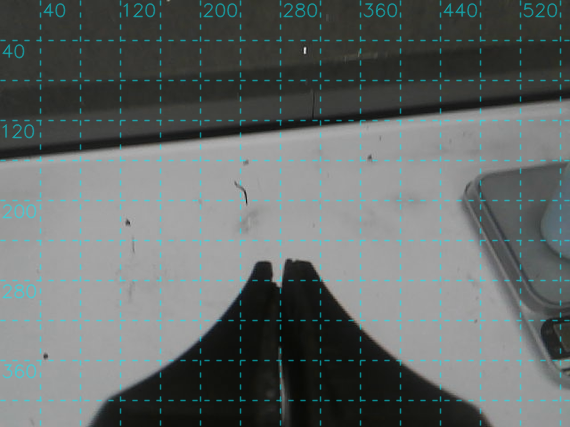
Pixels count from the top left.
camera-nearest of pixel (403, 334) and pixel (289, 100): pixel (403, 334)
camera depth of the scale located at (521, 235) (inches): 15.6
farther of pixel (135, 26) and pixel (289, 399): pixel (135, 26)
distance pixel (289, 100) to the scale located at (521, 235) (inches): 11.0
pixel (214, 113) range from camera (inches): 20.2
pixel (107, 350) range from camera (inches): 14.8
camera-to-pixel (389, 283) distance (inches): 16.1
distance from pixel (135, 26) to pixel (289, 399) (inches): 20.7
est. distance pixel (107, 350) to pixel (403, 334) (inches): 10.0
